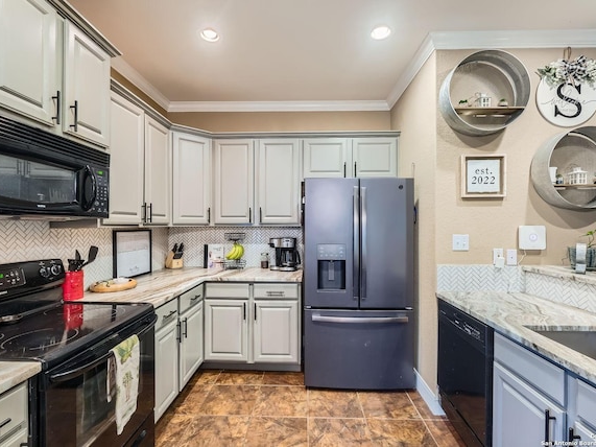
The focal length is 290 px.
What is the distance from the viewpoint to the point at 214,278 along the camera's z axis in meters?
2.65

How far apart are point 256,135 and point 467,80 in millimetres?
1911

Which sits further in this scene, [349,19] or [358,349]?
[358,349]

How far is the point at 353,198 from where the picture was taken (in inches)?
93.8

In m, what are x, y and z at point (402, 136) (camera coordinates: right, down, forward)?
(1.02, -0.85, 2.84)

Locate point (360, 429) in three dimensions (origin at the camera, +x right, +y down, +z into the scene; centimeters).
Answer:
(43, 139, 198)

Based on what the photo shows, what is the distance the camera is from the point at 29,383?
102 centimetres

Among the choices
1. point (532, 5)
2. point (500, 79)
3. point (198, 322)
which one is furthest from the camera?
point (198, 322)

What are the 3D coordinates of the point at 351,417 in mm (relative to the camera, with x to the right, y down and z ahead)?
(386, 1395, 2108)

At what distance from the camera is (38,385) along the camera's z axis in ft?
3.40

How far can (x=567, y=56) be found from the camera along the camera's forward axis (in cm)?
204

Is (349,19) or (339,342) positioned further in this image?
(339,342)

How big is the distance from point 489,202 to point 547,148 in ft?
1.58

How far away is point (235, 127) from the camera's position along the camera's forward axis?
3.31 m

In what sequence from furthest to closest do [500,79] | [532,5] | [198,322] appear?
[198,322], [500,79], [532,5]

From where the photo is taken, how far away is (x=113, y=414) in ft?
4.62

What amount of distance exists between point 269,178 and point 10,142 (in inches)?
81.4

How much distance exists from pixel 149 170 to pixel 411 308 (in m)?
2.43

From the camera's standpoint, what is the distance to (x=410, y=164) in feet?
8.61

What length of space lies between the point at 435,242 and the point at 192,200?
2240 millimetres

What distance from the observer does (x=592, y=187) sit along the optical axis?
6.23ft

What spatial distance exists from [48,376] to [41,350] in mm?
124

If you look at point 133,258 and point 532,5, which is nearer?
point 532,5
